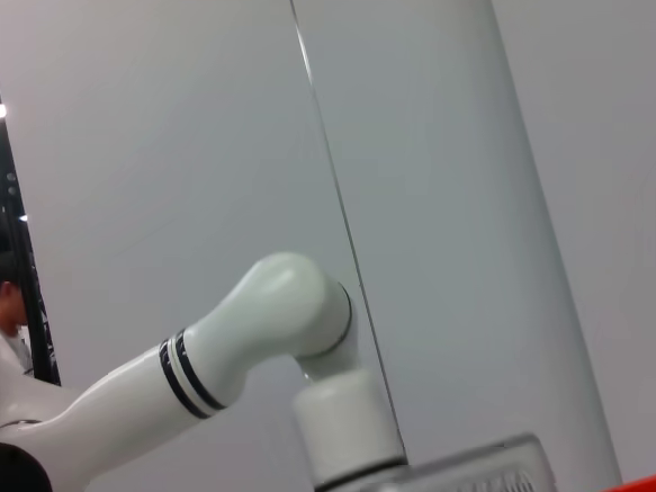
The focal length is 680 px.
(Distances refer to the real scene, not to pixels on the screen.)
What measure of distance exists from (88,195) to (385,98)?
409 mm

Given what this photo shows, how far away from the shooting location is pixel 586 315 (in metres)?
0.857

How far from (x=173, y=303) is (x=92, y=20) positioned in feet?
1.287

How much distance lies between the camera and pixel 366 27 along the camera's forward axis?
92.7 centimetres

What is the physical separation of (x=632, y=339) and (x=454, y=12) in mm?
482

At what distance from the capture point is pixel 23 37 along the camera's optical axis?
914mm

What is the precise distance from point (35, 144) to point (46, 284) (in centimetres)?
18.3

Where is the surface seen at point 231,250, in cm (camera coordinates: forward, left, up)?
(88.4, 12.5, -0.6)

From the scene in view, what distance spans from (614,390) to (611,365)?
0.031 m

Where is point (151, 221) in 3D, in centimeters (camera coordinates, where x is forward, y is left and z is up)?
(88.7, 22.9, 3.2)

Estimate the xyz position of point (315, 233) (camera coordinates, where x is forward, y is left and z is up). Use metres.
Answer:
(0.889, 0.016, 0.016)

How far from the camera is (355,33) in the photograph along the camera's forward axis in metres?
0.926

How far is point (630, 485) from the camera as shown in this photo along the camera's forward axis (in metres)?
0.563

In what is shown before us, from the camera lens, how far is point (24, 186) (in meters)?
0.888

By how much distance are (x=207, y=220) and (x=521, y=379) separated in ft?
1.494

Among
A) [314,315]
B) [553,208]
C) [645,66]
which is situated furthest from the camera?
[553,208]

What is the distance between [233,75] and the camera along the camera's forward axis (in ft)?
3.002

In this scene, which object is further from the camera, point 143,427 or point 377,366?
point 377,366

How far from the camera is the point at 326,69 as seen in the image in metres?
0.919

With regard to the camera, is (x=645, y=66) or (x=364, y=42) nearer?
(x=645, y=66)

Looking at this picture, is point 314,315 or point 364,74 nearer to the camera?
point 314,315

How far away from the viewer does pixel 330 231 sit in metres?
0.890

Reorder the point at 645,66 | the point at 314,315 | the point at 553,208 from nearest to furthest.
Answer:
1. the point at 314,315
2. the point at 645,66
3. the point at 553,208
